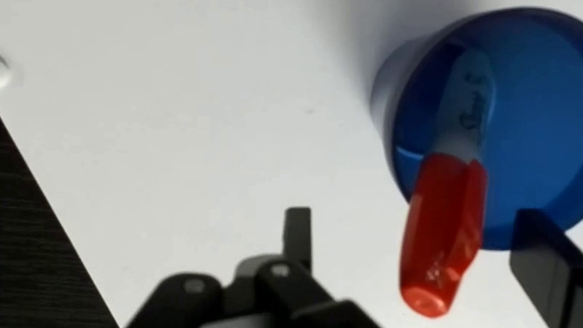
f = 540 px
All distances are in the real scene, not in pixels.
How far apart, point to point, are pixel (x=280, y=60) and pixel (x=57, y=178)? A rough figure will do. Write numbers in words.
eleven centimetres
I need to know if pixel (x=280, y=60) is closer than 30 centimetres to the camera. Return a boolean.
true
How much distance lies between pixel (x=17, y=194) and pixel (x=306, y=176), point to point? A rough figure will do. Write numbers in words.
seventy-six centimetres
How far does pixel (x=57, y=178) lie from the point of view of this shot? A rough figure will do. Write numbers in words.
twenty-four centimetres
Pixel (x=14, y=222) is how far from the camera? A rough figure will do. Write numbers in words.
eighty-eight centimetres
If you stretched a string from pixel (x=338, y=282) straight to pixel (x=14, y=222), how long would it be? A rough figure will do. Write numbers in words.
seventy-eight centimetres
Find the distance between pixel (x=322, y=81) and the camera. A rough figure will do. Write numbers in words.
twenty-four centimetres
